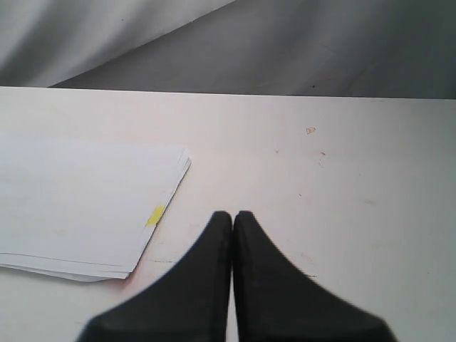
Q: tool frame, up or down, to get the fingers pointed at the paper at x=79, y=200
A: Down.
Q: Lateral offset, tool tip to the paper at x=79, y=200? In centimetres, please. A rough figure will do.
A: Left 17 cm.
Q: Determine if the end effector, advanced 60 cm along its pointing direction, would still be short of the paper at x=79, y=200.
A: Nope.
